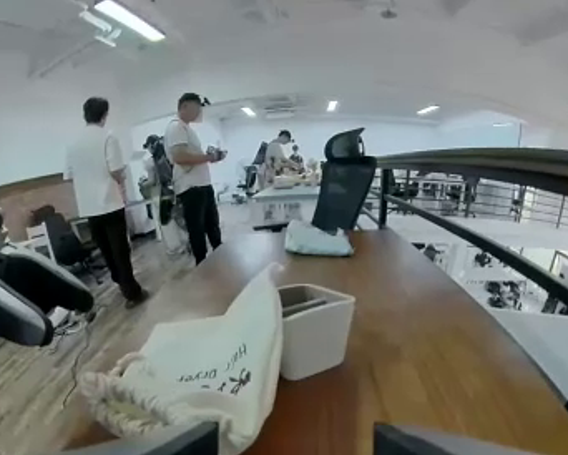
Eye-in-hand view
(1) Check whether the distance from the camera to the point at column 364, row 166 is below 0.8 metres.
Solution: No
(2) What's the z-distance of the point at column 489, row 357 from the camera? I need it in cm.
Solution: 23.3 centimetres
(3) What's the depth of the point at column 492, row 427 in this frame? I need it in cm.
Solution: 14.1 centimetres
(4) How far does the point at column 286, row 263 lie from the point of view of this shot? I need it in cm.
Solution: 60.6 centimetres
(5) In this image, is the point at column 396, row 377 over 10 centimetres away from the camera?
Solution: Yes
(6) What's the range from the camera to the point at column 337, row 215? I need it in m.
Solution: 1.327 metres
